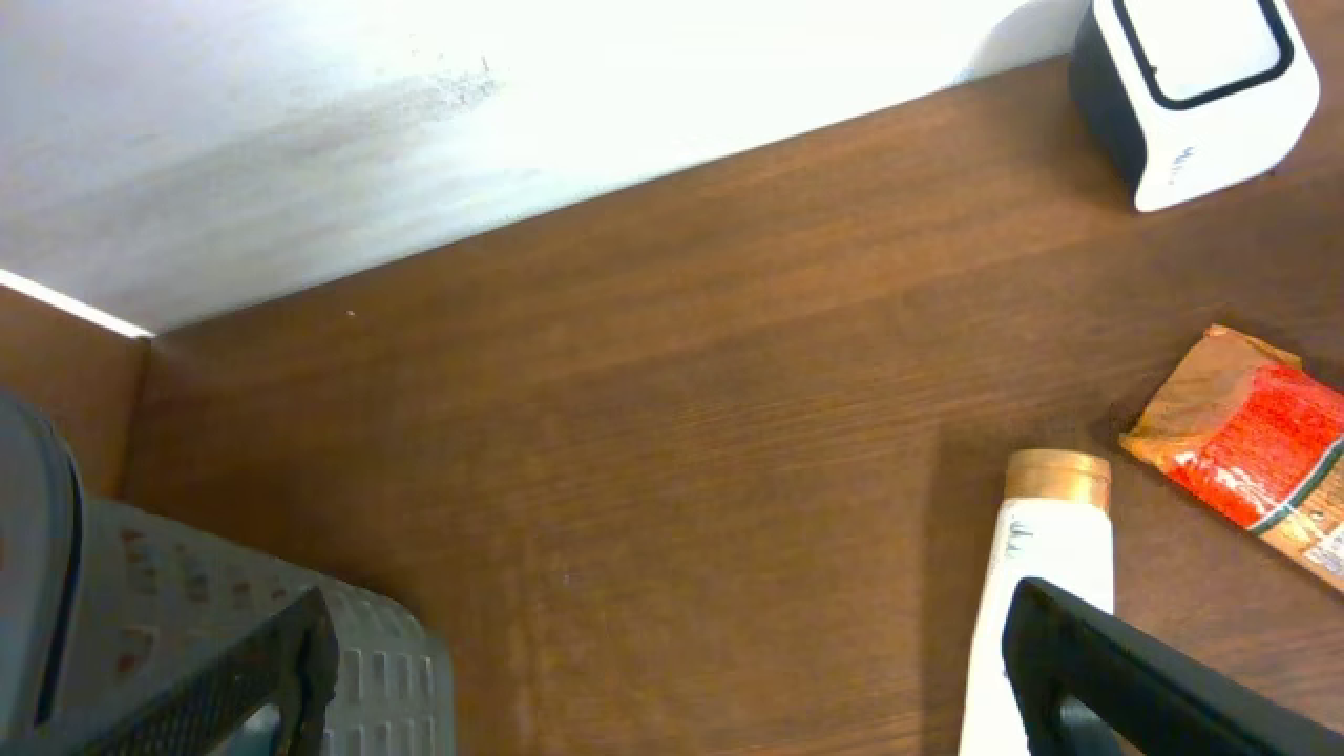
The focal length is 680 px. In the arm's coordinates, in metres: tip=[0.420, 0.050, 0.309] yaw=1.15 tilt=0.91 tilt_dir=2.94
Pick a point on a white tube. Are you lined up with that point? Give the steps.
White tube: at (1053, 534)
Going straight down, the gripper lands at: (822, 670)
Error right in the image ≈ 0.119 m
Error up in the image ≈ 0.060 m
Image right, in the arm's axes = (cos(yaw), sin(yaw)) = (cos(1.15), sin(1.15)) = (0.408, 0.913)
Image up, in the arm's axes = (-sin(yaw), cos(yaw)) = (-0.913, 0.408)
Move = error right × image right + error up × image up = 0.119 × (0.408, 0.913) + 0.060 × (-0.913, 0.408) = (-0.006, 0.133) m
Goal = tip + move = (0.420, 0.050) + (-0.006, 0.133) = (0.414, 0.183) m
Distance to move = √((-0.006)² + 0.133²) = 0.133 m
Lined up (within 0.02 m)? 0.133 ≥ 0.02, so no
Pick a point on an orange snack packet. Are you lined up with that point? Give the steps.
Orange snack packet: at (1240, 431)
Going straight down, the gripper lands at: (822, 670)
Error right in the image ≈ 0.216 m
Error up in the image ≈ 0.108 m
Image right, in the arm's axes = (cos(yaw), sin(yaw)) = (cos(1.15), sin(1.15)) = (0.408, 0.913)
Image up, in the arm's axes = (-sin(yaw), cos(yaw)) = (-0.913, 0.408)
Move = error right × image right + error up × image up = 0.216 × (0.408, 0.913) + 0.108 × (-0.913, 0.408) = (-0.010, 0.241) m
Goal = tip + move = (0.420, 0.050) + (-0.010, 0.241) = (0.410, 0.291) m
Distance to move = √((-0.010)² + 0.241²) = 0.241 m
Lined up (within 0.02 m)? 0.241 ≥ 0.02, so no
